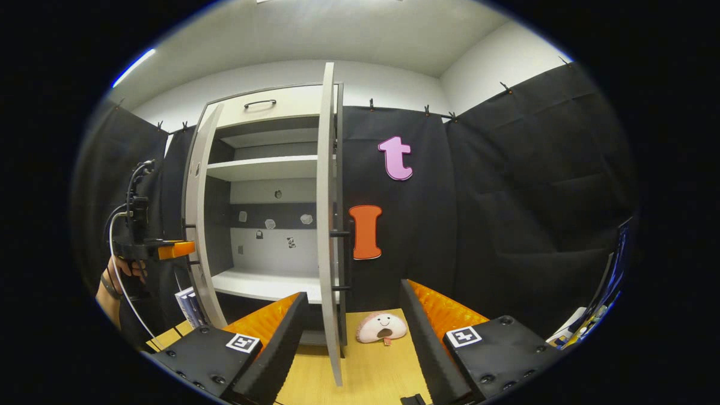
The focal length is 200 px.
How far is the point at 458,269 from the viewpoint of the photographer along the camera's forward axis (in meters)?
0.858

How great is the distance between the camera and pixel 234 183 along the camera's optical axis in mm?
645

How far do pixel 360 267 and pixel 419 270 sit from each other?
0.906 ft

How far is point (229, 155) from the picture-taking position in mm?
591

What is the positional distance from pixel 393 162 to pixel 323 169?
2.244 feet

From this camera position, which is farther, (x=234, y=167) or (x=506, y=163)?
(x=506, y=163)

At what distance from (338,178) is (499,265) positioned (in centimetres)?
80.4

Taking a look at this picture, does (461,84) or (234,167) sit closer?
(234,167)

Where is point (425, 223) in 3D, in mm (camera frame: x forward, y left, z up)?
(841, -299, -108)

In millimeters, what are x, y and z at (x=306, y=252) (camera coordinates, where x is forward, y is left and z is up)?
(660, 195, -207)

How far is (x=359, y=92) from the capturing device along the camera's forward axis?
115.9 cm

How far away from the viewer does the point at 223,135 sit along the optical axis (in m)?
0.470

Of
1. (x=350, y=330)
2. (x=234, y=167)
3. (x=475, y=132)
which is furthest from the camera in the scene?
(x=475, y=132)

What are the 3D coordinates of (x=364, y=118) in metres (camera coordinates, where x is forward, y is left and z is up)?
(0.871, -0.026, 0.474)

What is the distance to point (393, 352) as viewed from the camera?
0.468 meters

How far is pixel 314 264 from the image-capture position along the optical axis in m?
0.660

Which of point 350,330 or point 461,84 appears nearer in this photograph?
point 350,330

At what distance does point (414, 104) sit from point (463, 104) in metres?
0.377

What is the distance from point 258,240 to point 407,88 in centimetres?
151.0

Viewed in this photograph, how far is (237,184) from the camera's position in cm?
64.8

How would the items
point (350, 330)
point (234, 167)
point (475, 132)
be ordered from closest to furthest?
point (234, 167) → point (350, 330) → point (475, 132)

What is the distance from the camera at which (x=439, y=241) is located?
2.755ft

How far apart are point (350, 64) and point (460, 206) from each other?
148.2 centimetres
